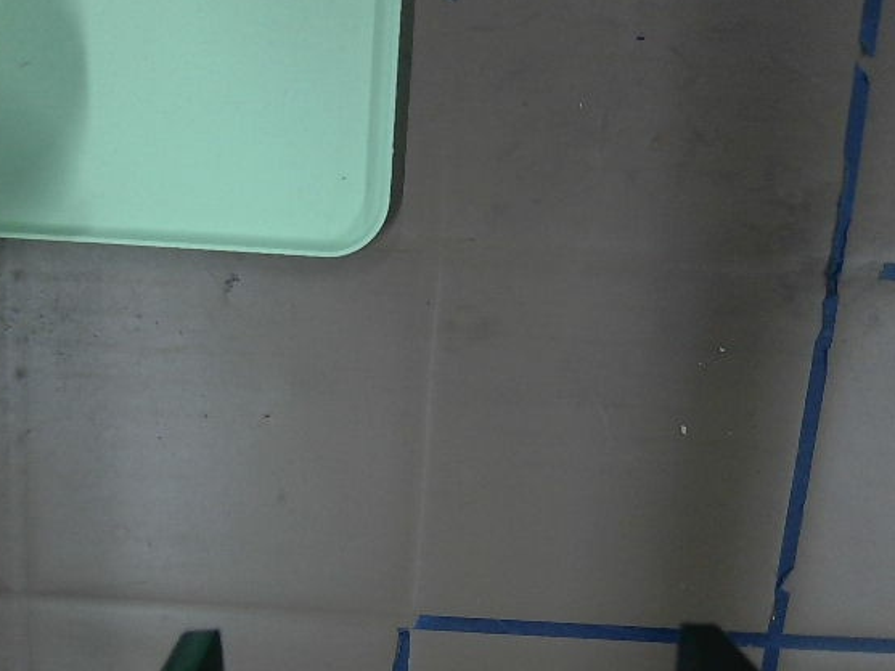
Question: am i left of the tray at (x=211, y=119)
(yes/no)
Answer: No.

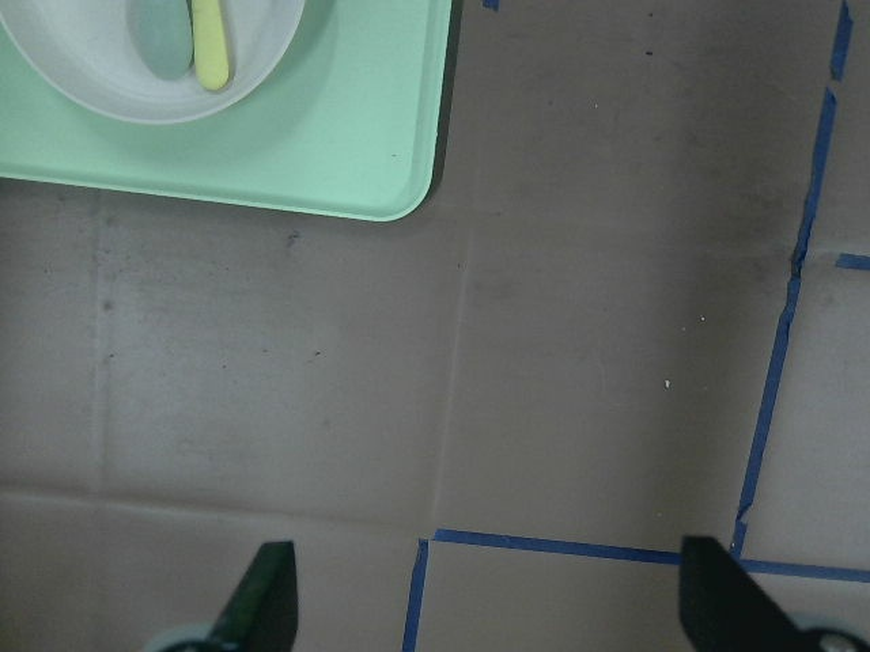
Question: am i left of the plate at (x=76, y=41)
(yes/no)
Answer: No.

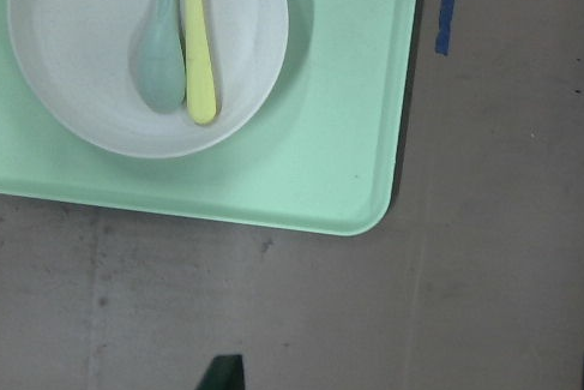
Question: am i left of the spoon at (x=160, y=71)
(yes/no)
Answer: No.

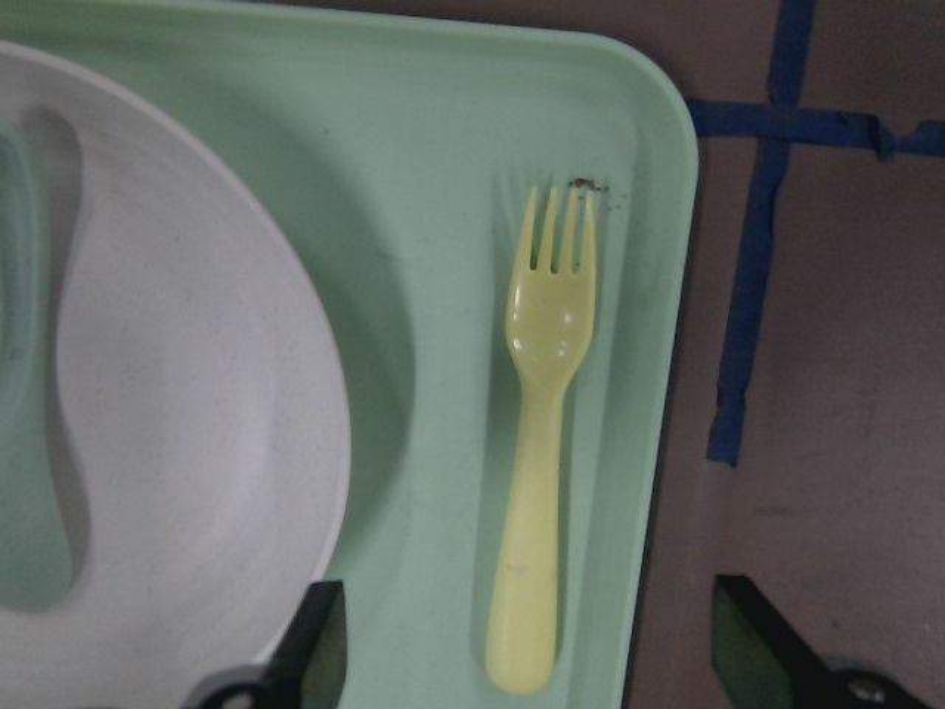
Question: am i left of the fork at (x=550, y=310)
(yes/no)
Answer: Yes.

